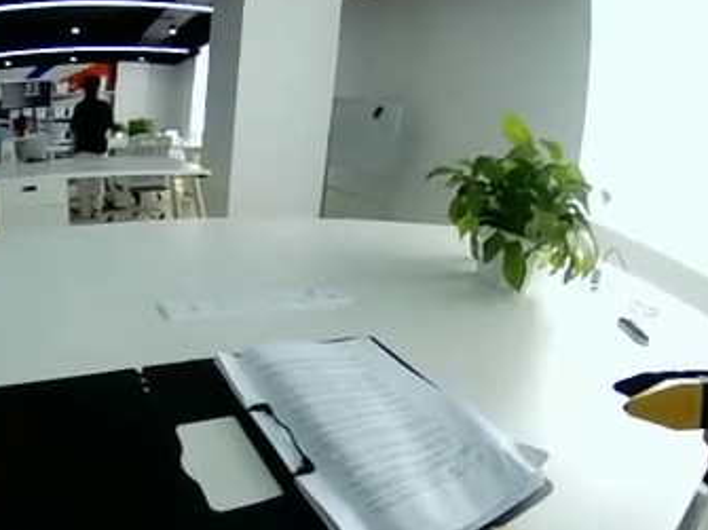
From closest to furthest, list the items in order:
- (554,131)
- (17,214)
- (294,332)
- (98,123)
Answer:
1. (294,332)
2. (17,214)
3. (554,131)
4. (98,123)

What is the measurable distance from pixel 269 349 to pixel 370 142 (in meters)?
3.253

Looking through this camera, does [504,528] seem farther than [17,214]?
No

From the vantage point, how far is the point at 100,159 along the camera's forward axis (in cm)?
284.6

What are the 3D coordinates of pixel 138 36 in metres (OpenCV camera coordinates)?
(-3.029, -3.726, 5.717)

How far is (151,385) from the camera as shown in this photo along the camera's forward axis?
0.398 m

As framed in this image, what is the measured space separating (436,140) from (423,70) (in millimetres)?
588

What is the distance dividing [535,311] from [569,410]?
386mm

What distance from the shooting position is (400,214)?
344.1 cm

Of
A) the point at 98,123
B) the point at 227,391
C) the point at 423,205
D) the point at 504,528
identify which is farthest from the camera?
the point at 98,123

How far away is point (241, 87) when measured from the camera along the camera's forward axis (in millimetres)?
2704

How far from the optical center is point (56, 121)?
4.090 metres

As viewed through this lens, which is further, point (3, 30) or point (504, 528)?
point (3, 30)

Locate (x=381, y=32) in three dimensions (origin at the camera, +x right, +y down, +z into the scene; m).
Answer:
(0.341, -2.027, 3.527)

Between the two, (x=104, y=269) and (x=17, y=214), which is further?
(x=17, y=214)

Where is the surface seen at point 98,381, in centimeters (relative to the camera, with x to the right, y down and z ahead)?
(-25.4, 11.2, 38.2)

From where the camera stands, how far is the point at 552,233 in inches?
31.99

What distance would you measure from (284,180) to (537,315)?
250.9cm

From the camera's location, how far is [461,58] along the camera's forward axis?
9.622 feet

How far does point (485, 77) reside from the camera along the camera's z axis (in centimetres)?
279.8

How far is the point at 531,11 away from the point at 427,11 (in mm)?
954

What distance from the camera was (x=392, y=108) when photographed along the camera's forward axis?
335.7 cm

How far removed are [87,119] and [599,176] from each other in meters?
4.376
